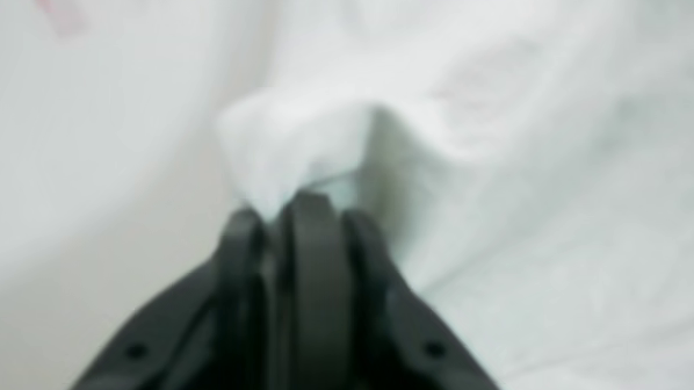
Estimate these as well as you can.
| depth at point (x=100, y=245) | 32.0 centimetres |
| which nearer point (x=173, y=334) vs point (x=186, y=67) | Point (x=173, y=334) |
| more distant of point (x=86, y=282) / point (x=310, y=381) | Point (x=86, y=282) |
